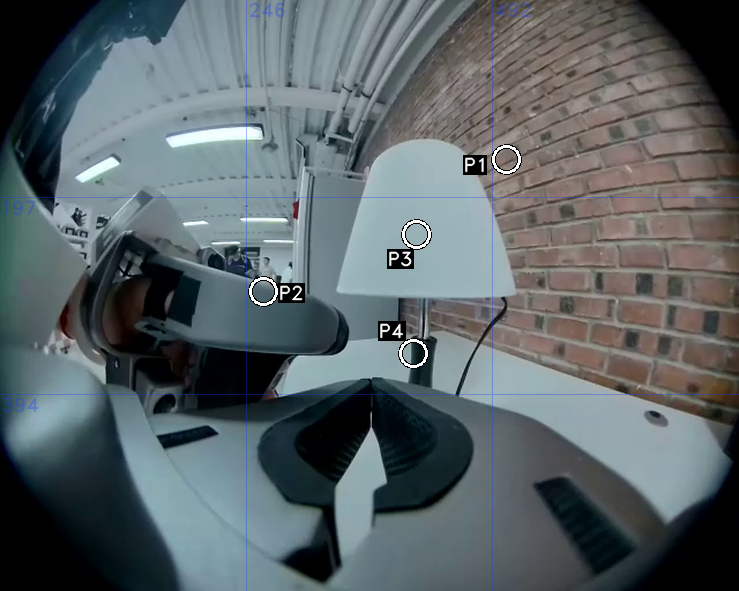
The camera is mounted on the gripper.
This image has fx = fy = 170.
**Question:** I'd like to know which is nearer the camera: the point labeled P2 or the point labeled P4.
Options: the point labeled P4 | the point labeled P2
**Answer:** the point labeled P2

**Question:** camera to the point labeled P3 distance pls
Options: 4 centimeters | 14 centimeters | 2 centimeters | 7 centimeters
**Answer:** 14 centimeters

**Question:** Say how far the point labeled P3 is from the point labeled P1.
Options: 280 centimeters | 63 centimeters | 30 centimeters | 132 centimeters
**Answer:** 63 centimeters

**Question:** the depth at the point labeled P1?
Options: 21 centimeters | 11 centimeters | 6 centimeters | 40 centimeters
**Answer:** 40 centimeters

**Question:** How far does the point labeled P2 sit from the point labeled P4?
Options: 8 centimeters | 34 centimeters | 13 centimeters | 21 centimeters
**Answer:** 21 centimeters

